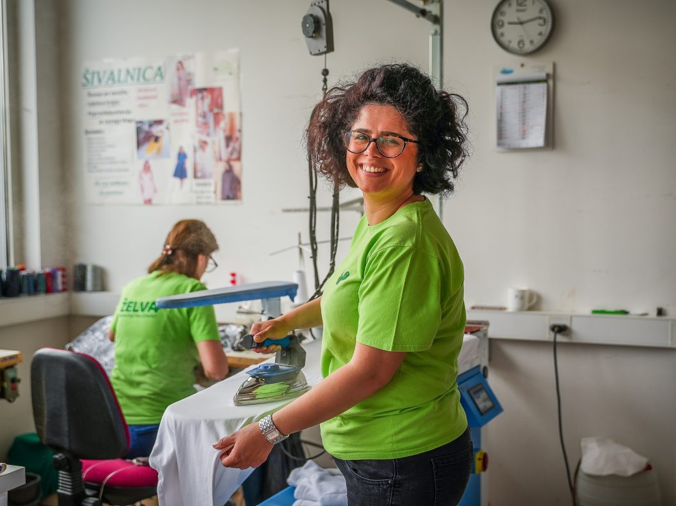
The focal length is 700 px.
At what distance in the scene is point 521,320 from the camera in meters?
2.71

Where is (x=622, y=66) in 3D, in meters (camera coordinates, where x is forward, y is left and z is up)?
(2.59, -1.05, 0.69)

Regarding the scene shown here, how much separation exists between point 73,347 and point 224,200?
3.03ft

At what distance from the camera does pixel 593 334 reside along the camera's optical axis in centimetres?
262

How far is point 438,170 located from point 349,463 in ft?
1.80

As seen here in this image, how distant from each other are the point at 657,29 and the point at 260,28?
5.37 feet

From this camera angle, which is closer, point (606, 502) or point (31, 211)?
point (606, 502)

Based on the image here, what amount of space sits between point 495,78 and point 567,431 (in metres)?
1.41

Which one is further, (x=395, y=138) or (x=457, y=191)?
(x=457, y=191)

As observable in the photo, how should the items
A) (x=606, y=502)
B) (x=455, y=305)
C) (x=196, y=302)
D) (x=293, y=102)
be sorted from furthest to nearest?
(x=293, y=102)
(x=606, y=502)
(x=196, y=302)
(x=455, y=305)

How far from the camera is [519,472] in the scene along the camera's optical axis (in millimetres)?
2842

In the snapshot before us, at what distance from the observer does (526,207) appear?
2750mm

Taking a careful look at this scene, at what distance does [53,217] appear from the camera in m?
3.56

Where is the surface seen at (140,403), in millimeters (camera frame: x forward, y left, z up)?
(2275, 636, -486)

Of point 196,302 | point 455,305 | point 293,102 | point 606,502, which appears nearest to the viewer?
point 455,305

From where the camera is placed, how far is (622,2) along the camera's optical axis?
2567 mm

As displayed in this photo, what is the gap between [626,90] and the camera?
2587mm

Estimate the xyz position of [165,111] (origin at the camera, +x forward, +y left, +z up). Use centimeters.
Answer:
(339, 83, 68)

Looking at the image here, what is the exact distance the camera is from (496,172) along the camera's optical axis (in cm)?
279

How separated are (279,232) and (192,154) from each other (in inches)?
23.0

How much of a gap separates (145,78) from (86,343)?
1.31m

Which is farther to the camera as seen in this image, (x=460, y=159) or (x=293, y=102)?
(x=293, y=102)

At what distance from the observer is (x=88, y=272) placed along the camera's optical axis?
355cm
